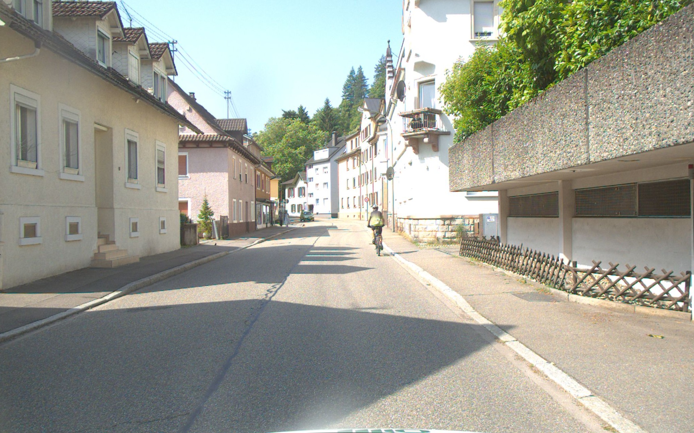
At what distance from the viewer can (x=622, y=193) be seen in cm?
1105

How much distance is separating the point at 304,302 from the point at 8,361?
4.46 meters

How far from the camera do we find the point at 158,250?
21909 mm

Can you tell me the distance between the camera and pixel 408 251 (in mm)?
22110

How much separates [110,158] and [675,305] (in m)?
15.7

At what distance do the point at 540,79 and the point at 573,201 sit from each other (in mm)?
3493

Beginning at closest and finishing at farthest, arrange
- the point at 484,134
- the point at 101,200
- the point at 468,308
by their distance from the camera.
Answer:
the point at 468,308
the point at 484,134
the point at 101,200

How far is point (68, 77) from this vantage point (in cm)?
1512

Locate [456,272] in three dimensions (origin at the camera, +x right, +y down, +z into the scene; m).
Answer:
(2.45, 1.34, 13.74)

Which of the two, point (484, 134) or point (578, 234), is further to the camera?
point (484, 134)

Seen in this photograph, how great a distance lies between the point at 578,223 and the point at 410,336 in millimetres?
7160

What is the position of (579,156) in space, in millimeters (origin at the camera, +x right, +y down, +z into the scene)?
(3375, -810, 8694)

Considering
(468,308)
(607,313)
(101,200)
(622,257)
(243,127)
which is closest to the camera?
(607,313)

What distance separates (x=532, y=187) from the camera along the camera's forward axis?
52.1 ft

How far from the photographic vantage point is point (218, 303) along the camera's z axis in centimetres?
1045

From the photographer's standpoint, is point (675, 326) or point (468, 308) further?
point (468, 308)

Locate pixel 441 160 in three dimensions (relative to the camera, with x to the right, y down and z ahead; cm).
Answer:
(395, -226, 2607)

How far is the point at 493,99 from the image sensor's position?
13.3 m

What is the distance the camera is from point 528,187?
16135 millimetres

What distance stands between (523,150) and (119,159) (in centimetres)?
1285

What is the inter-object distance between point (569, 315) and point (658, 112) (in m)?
3.04

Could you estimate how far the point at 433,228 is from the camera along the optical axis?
86.4 feet

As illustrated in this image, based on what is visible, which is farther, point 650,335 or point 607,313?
point 607,313
